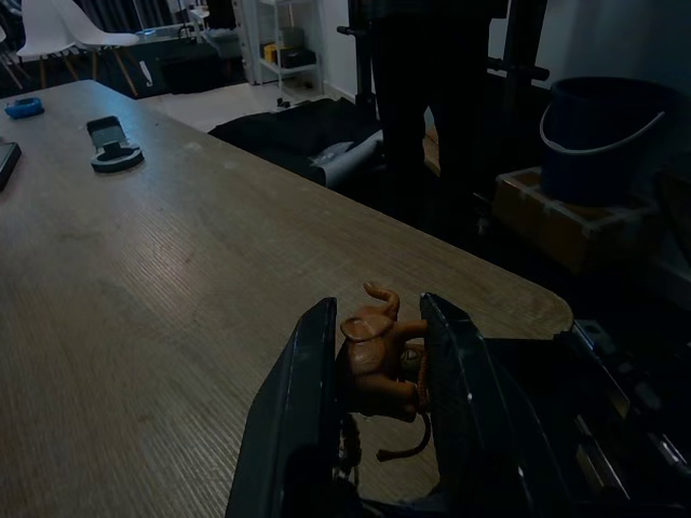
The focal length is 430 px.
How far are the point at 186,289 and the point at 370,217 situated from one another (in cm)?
18.5

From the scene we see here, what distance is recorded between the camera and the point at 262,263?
15.07 inches

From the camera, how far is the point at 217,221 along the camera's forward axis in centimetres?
44.7

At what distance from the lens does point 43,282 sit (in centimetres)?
38.1

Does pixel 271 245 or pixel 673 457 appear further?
pixel 271 245

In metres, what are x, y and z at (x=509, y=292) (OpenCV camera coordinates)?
(0.127, 0.027, 0.334)

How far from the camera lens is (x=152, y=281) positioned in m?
0.373

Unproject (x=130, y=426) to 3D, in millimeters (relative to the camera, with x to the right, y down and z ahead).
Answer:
(-130, 102, 260)

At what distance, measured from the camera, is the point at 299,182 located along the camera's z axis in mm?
502

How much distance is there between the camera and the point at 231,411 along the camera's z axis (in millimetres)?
264

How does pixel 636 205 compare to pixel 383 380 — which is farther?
pixel 636 205

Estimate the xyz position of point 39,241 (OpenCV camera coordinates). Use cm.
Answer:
(-31.1, -1.7, 43.6)

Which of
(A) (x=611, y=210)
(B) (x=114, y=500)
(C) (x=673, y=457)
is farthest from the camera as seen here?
(A) (x=611, y=210)

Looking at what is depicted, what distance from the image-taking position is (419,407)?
9.5 cm

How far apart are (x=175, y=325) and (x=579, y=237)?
42.63 inches

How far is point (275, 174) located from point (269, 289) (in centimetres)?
21.5

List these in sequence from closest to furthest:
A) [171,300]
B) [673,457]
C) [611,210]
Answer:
1. [673,457]
2. [171,300]
3. [611,210]

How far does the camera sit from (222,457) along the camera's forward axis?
0.241 meters

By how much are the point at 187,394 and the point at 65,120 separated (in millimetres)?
717

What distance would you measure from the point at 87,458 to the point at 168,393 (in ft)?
0.178

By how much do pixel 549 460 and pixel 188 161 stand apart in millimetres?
590

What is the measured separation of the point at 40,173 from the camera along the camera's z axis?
1.889 feet

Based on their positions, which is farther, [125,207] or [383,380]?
[125,207]
